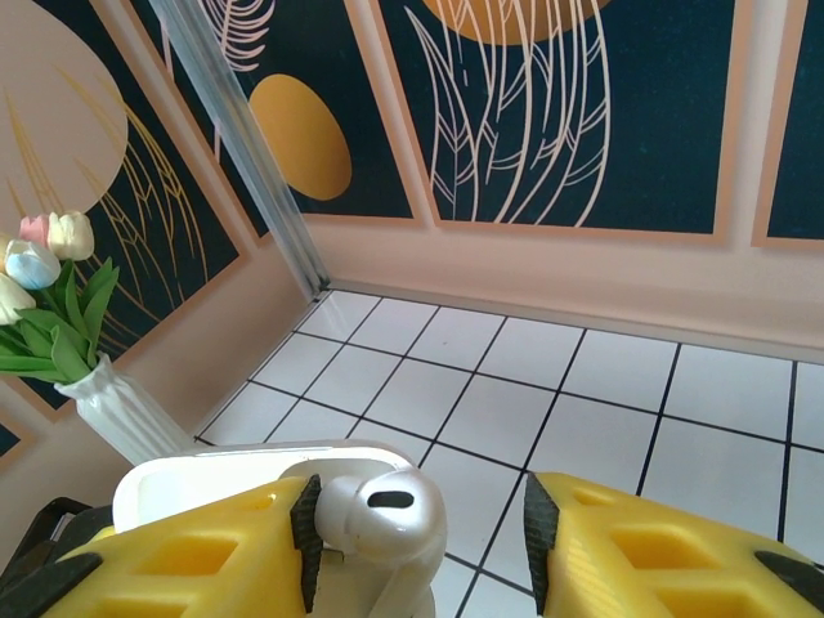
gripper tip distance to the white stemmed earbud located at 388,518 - 1 centimetre
